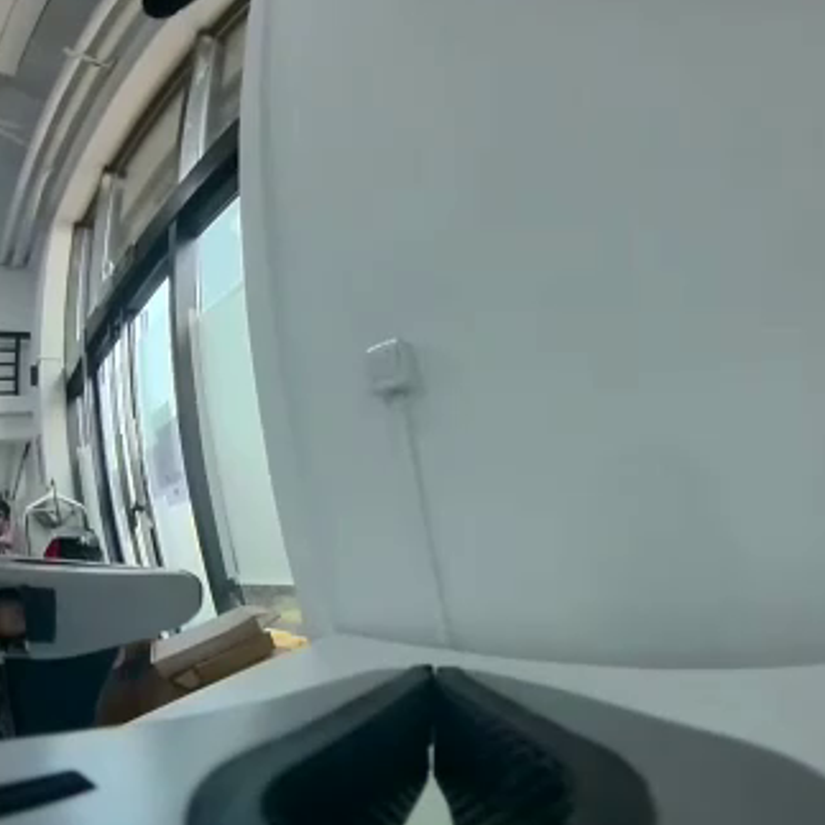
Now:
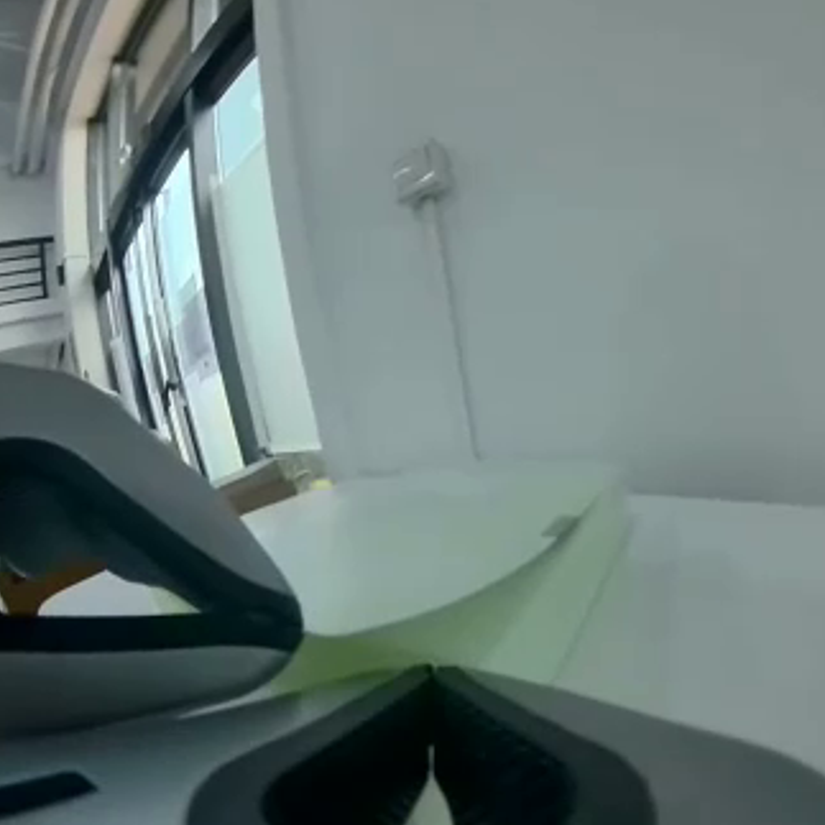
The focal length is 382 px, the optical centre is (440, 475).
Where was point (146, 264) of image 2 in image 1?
[121, 381]
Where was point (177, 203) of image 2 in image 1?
[155, 327]
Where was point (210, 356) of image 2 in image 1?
[181, 484]
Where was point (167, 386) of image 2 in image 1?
[134, 507]
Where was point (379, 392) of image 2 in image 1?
[354, 560]
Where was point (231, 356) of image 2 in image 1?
[202, 488]
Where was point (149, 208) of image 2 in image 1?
[127, 326]
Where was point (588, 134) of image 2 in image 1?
[537, 349]
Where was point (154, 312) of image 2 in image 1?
[125, 431]
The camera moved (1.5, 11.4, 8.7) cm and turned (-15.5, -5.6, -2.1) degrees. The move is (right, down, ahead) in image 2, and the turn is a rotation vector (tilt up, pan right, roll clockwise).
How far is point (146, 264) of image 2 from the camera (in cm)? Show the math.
In image 1: (121, 381)
Lens distortion: too large to triangulate
Depth by eye ~ 189.1 cm
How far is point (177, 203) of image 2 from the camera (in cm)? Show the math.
In image 1: (155, 327)
Lens distortion: too large to triangulate
Depth by eye ~ 157.0 cm
